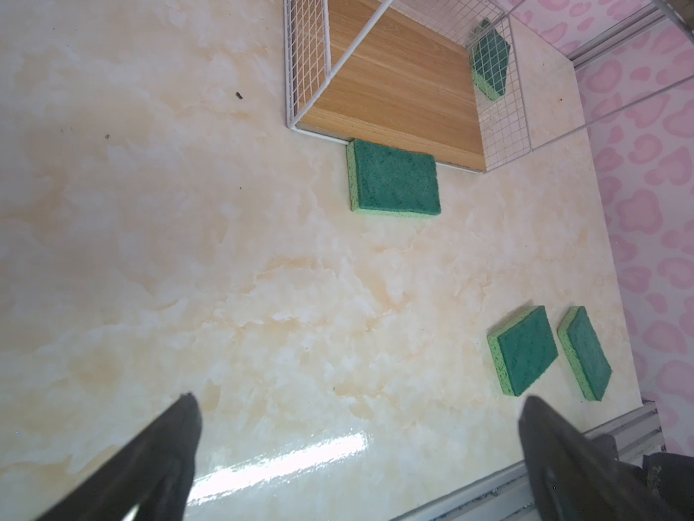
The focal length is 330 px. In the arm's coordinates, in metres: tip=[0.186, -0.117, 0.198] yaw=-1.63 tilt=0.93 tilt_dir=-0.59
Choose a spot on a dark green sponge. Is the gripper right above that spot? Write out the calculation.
Dark green sponge: at (393, 176)
Spot straight below the gripper: (217, 362)
Error right in the image ≈ 0.158 m
Error up in the image ≈ 0.175 m
Image right, in the arm's axes = (cos(yaw), sin(yaw)) = (cos(-1.63), sin(-1.63)) = (-0.059, -0.998)
Image up, in the arm's axes = (-sin(yaw), cos(yaw)) = (0.998, -0.059)
Move = error right × image right + error up × image up = 0.158 × (-0.059, -0.998) + 0.175 × (0.998, -0.059) = (0.165, -0.168) m
Goal = tip + move = (0.186, -0.117) + (0.165, -0.168) = (0.351, -0.285) m
Length of the move = √(0.165² + (-0.168)²) = 0.235 m
Lined up (within 0.02 m)? 0.235 ≥ 0.02, so no
